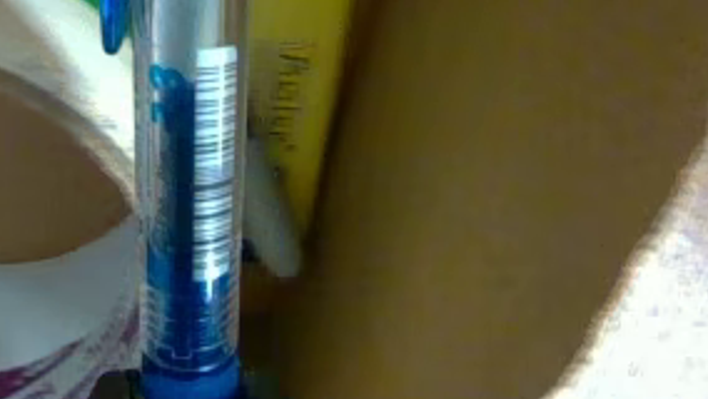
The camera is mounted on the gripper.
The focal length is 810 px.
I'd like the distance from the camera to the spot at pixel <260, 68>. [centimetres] 16.1
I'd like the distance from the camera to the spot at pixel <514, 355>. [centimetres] 11.6
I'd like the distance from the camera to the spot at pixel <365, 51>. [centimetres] 17.6
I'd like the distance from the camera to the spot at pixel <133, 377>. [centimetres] 8.8
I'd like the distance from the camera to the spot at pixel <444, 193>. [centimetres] 13.9
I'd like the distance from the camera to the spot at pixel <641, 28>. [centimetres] 10.0
